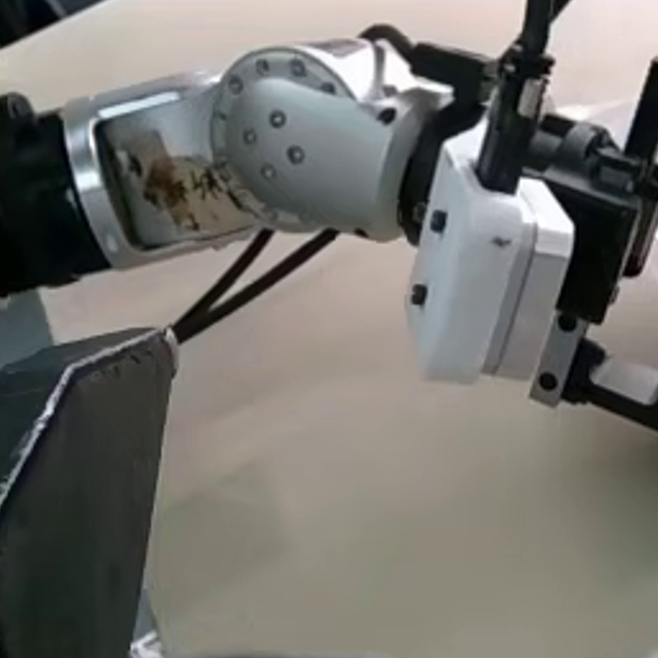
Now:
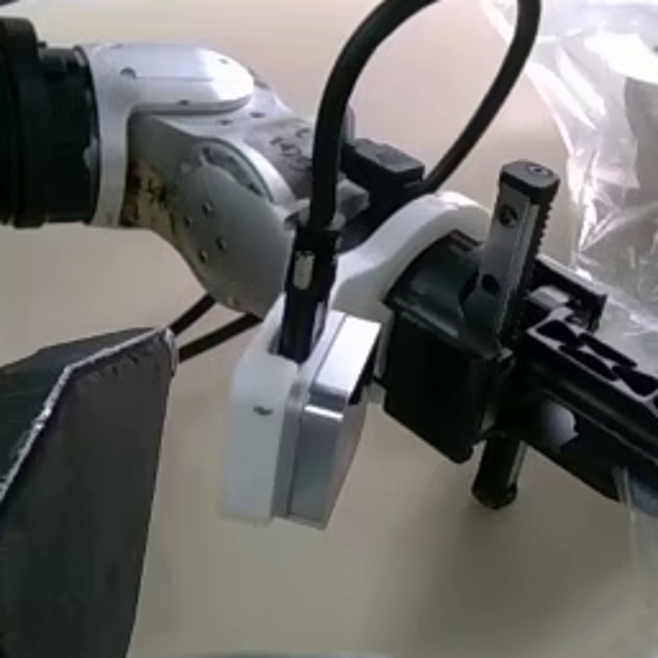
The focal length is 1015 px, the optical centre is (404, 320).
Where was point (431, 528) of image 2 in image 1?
[526, 447]
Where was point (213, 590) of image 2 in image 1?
[320, 514]
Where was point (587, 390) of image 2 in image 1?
moved
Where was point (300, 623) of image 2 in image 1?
[402, 540]
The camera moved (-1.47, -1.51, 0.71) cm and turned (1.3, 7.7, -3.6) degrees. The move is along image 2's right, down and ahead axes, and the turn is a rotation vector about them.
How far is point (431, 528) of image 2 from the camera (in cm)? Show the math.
Match in image 1: (526, 447)
Lens distortion: small
With the camera's turn undone = (526, 447) rotated by (-1.3, -7.7, 3.6) degrees = (380, 473)
Shift in y = 473 - 528 = -55 px
Pixels from centre = 473 - 320 = 153 px
Depth = (focal length · move down - pixels from centre · move ahead) / shift = (1015 · (-1.51) - 153 · 0.71) / (-55) = (-1532.65 - 108.63) / (-55) = -1641.28 / (-55) = 29.8 cm
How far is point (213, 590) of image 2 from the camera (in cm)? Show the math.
Match in image 1: (320, 514)
Lens distortion: small
With the camera's turn undone = (320, 514) rotated by (-1.3, -7.7, 3.6) degrees = (166, 532)
Shift in y = 532 - 590 = -58 px
Pixels from centre = 532 - 320 = 212 px
Depth = (focal length · move down - pixels from centre · move ahead) / shift = (1015 · (-1.51) - 212 · 0.71) / (-58) = (-1532.65 - 150.52) / (-58) = -1683.17 / (-58) = 29.0 cm
